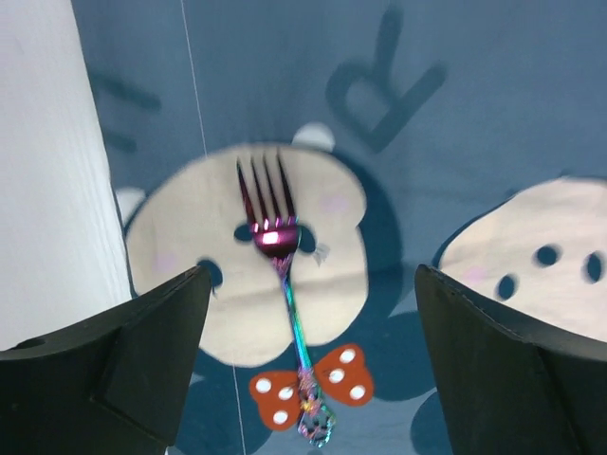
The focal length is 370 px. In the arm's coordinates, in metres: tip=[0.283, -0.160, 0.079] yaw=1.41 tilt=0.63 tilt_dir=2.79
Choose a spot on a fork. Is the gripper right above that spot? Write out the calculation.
Fork: pixel (277, 236)
Going straight down, the gripper lands at: (297, 235)
Offset right in the picture ~ -0.011 m
Offset up in the picture ~ 0.000 m
Picture right, in the arm's axes = (cos(yaw), sin(yaw)) = (cos(1.41), sin(1.41)) = (0.160, 0.987)
Picture up, in the arm's axes = (-sin(yaw), cos(yaw)) = (-0.987, 0.160)
Move = offset right * picture right + offset up * picture up = -0.011 * (0.160, 0.987) + 0.000 * (-0.987, 0.160) = (-0.002, -0.011) m
New position = tip + move = (0.283, -0.160) + (-0.002, -0.011) = (0.281, -0.171) m
Distance to move = sqrt((-0.002)**2 + (-0.011)**2) = 0.011 m
Lined up (within 0.02 m)? 0.011 < 0.02, so yes
